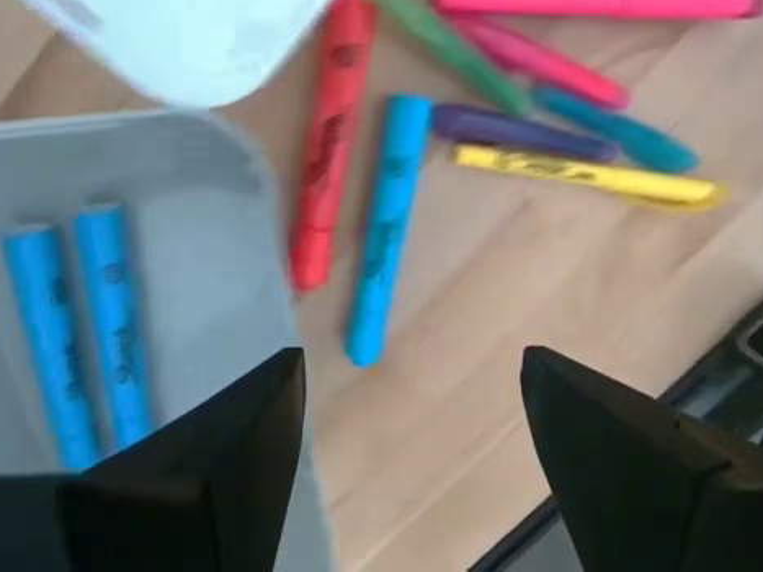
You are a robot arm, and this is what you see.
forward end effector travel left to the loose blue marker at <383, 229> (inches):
4.8
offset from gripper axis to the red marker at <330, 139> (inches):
left: 1.0, up: 1.5
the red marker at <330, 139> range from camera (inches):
8.1
